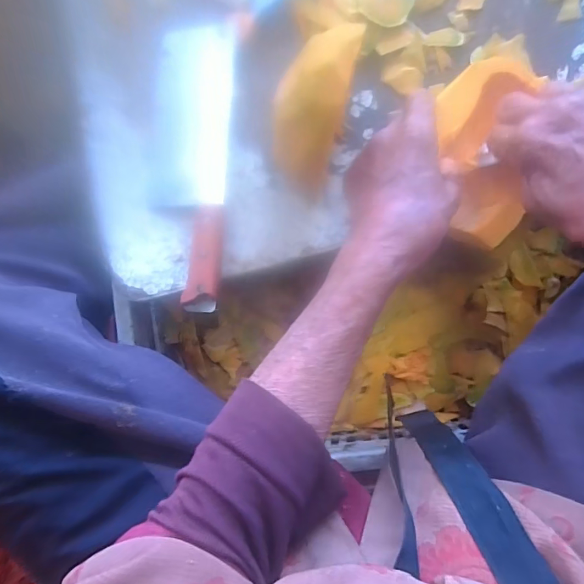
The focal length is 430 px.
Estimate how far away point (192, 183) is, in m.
0.37
